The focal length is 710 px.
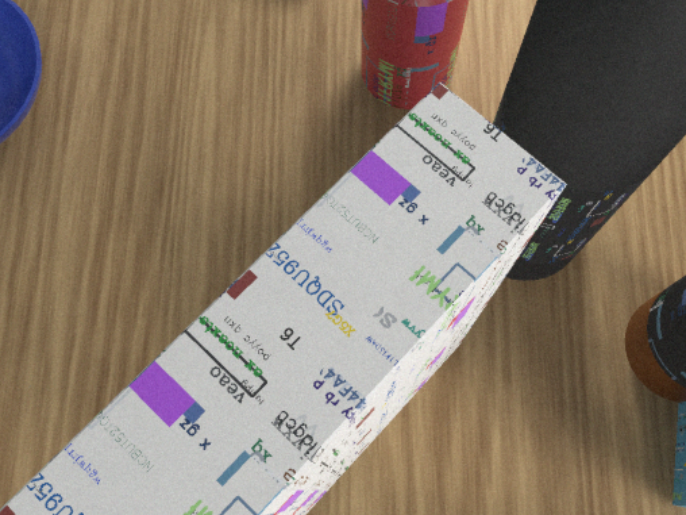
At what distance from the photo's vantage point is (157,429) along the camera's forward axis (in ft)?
0.674

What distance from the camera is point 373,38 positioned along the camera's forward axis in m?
0.473

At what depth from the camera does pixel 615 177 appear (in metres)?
0.333

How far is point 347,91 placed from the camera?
1.793ft

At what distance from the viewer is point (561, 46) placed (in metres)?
0.280

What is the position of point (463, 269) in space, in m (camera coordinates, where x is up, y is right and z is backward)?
(-0.004, 0.037, -0.218)

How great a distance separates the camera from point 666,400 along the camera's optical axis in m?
0.467

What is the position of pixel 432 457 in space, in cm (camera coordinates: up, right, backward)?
(-13.1, 5.9, -45.9)

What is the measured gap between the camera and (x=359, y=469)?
458 millimetres

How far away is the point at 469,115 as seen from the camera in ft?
0.770

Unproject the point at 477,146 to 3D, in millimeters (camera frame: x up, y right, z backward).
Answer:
(36, 44, -231)

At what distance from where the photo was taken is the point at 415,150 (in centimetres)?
23.1

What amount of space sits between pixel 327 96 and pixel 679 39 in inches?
12.72
